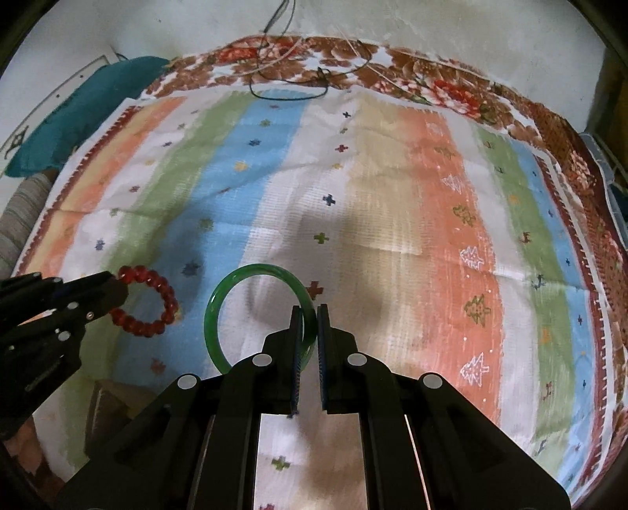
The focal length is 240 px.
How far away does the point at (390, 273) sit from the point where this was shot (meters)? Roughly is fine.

0.24 m

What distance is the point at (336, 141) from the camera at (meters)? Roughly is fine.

0.35 m

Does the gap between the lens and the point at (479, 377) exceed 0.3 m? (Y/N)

N

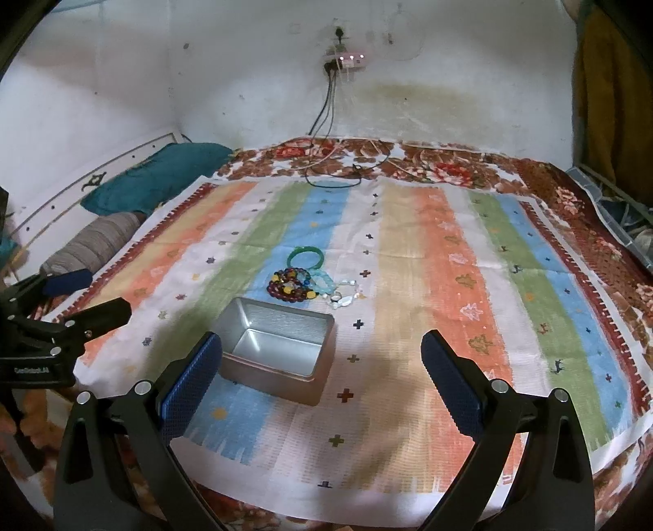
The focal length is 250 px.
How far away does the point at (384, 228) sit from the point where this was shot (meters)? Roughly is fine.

0.56 m

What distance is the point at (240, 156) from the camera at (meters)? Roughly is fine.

1.06 m

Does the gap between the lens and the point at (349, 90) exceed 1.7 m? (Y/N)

N

